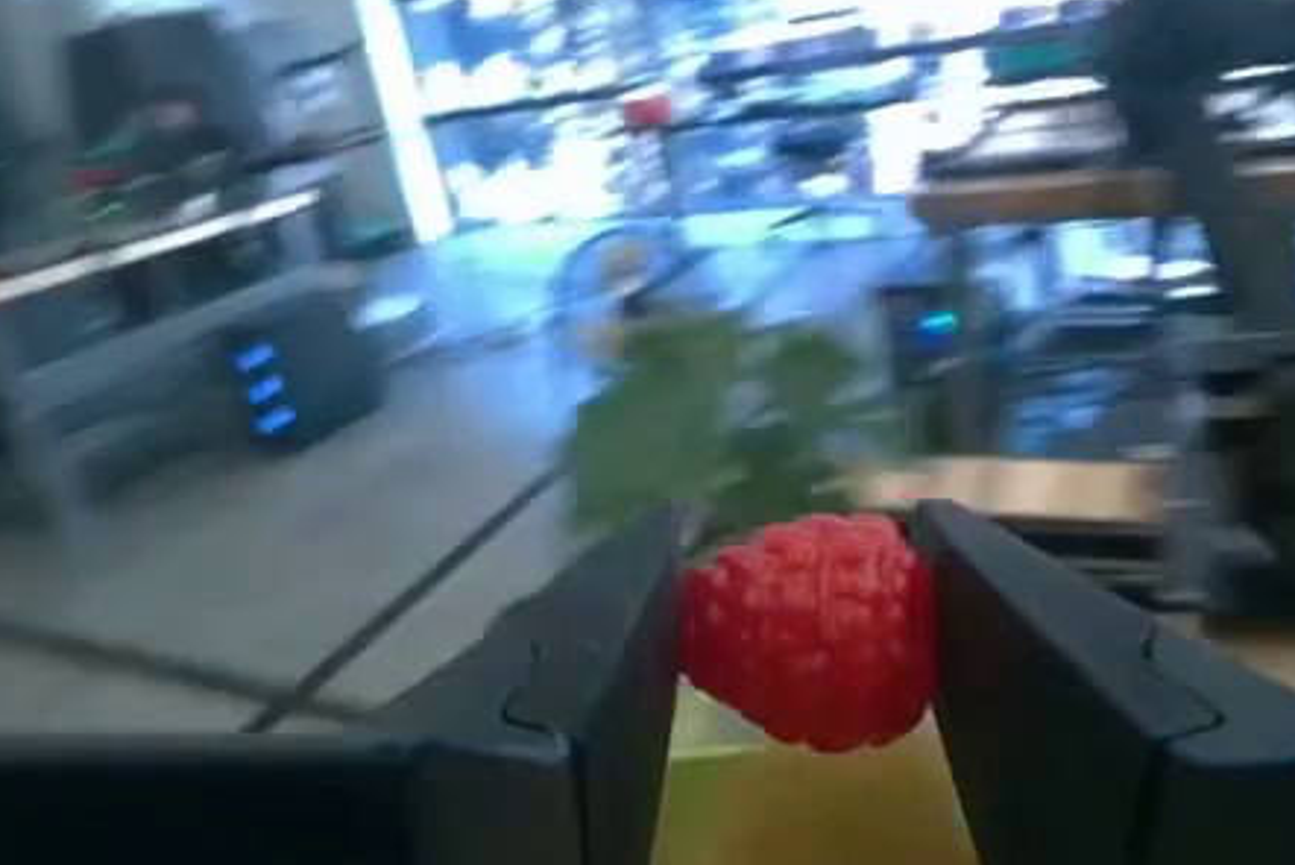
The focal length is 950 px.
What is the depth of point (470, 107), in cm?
491.3
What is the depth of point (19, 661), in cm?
247.0
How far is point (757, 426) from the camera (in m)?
0.434
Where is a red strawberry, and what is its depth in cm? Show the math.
Position in the image: (804, 631)
Edge pixels: (807, 517), (807, 746)
Size in pixels = 746 − 517 = 229 px
True size ≈ 2.2 cm
Depth = focal length × true size ÷ size in pixels = 950 × 2.2 ÷ 229 = 9.1 cm
